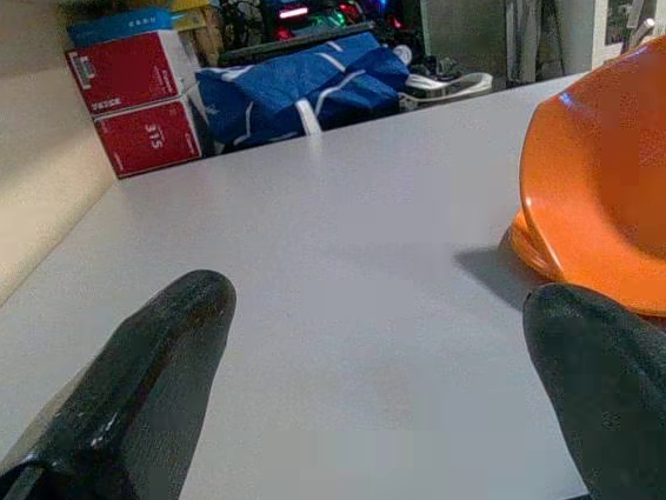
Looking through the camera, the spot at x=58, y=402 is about 6 centimetres away.
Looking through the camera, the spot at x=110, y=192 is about 74 centimetres away.
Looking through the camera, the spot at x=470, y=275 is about 32 centimetres away.
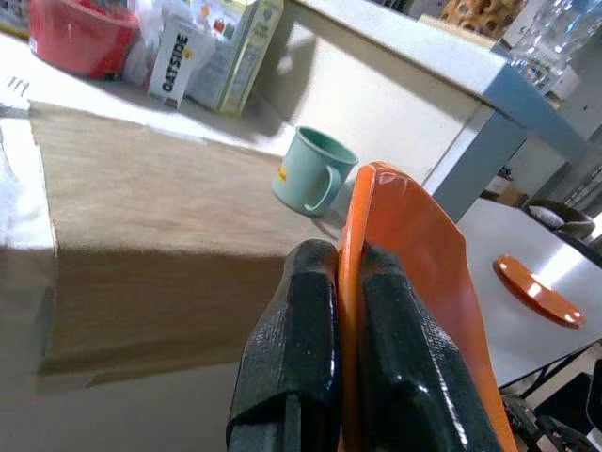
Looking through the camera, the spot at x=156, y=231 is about 29 centimetres away.
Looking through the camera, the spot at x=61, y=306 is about 26 centimetres away.
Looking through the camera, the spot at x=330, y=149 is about 46 centimetres away.
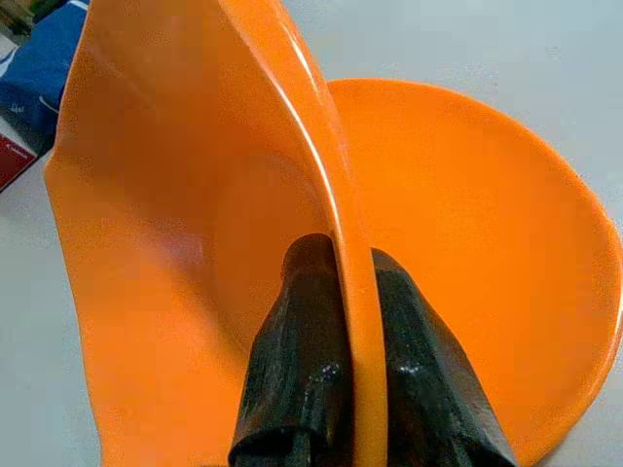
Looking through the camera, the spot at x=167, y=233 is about 17 centimetres away.
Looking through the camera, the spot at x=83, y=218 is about 18 centimetres away.
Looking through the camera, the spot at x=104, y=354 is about 17 centimetres away.
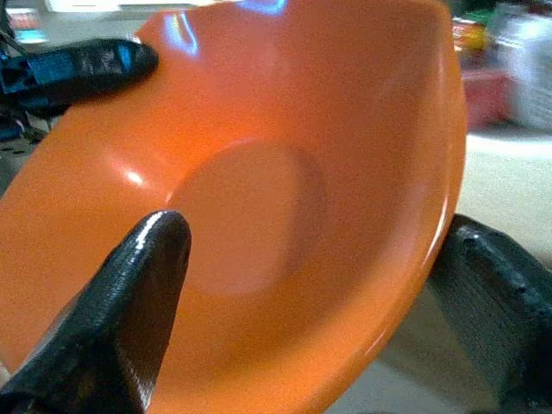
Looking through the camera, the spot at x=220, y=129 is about 21 centimetres away.
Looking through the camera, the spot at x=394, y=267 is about 8 centimetres away.
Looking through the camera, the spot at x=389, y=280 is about 8 centimetres away.
